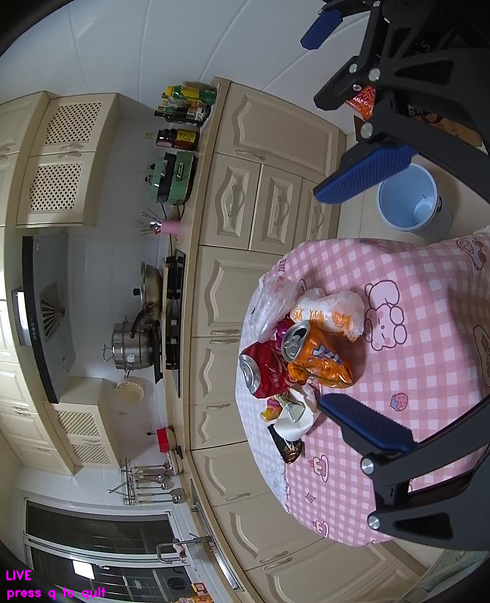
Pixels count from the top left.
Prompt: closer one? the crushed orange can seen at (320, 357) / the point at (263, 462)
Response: The crushed orange can seen at (320, 357)

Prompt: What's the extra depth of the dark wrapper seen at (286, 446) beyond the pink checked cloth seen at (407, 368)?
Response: 16.7 cm

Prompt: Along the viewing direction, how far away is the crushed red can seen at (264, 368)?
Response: 36.6 cm

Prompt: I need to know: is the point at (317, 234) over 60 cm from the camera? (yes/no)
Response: Yes

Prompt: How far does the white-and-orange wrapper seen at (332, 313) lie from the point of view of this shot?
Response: 26.2 cm

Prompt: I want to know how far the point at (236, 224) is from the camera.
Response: 95.6 cm

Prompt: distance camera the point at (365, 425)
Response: 7.5 cm

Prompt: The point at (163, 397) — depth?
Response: 165.5 cm

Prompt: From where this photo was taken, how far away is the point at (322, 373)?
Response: 27.8 cm

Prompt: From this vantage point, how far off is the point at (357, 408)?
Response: 9.1 cm

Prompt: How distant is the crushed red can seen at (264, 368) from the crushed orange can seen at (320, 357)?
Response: 13.5 cm

